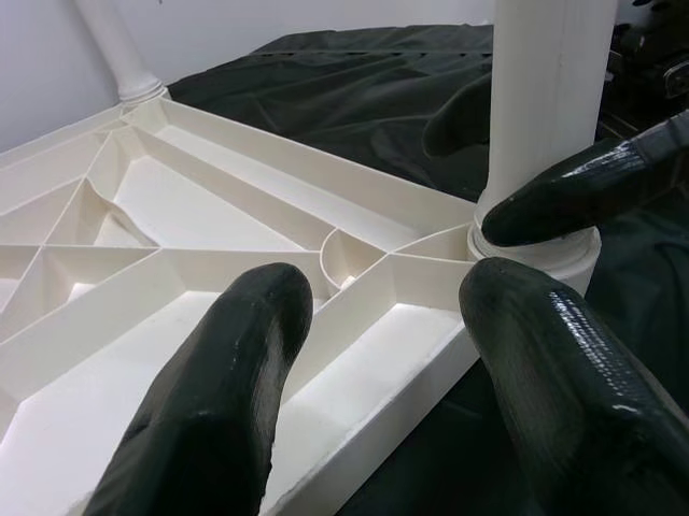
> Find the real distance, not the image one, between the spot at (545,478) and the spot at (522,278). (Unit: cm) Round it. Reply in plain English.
It comes to 3cm.
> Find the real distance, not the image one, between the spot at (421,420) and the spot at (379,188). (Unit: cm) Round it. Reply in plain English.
It comes to 12cm.
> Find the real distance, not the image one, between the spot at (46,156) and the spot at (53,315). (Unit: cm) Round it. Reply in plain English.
It comes to 24cm.
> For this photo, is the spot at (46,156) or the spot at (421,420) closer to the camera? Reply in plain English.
That's the spot at (421,420).
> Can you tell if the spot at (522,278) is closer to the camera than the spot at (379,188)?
yes
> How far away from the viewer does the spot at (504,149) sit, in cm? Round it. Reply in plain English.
The depth is 14cm.
